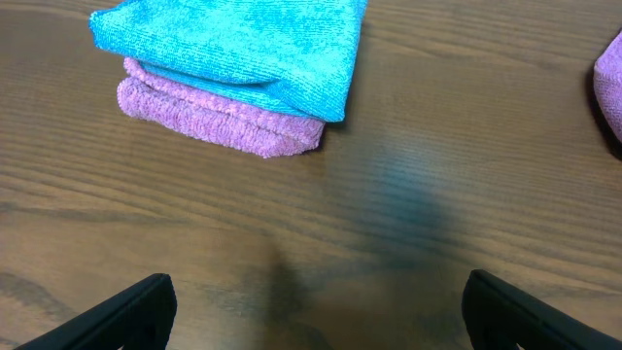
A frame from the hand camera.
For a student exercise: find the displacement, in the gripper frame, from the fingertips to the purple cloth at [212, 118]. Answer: Left: 6.9 cm, up: 1.3 cm, forward: 14.0 cm
